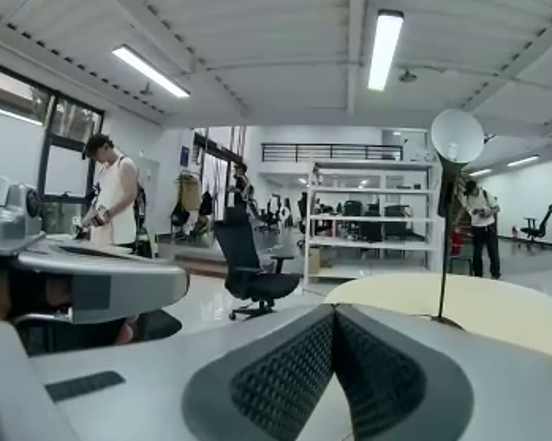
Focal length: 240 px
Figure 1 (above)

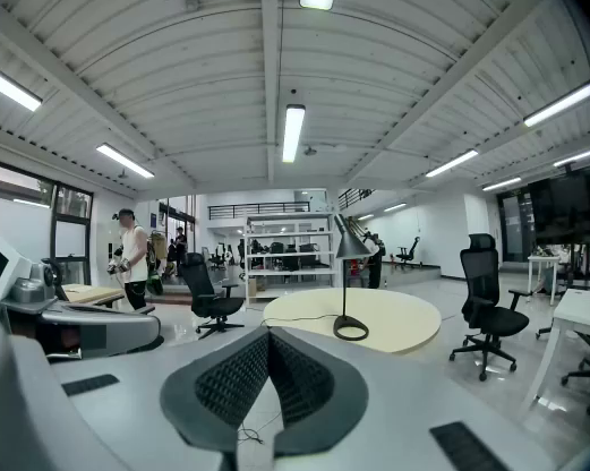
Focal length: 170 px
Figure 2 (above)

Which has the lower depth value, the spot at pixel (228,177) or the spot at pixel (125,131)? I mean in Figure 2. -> the spot at pixel (125,131)
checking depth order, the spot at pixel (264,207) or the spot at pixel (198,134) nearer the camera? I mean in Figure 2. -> the spot at pixel (198,134)
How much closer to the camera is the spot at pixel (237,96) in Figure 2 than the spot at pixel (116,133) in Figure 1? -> 2.50m
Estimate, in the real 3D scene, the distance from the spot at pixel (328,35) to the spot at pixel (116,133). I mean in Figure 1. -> 4.21m
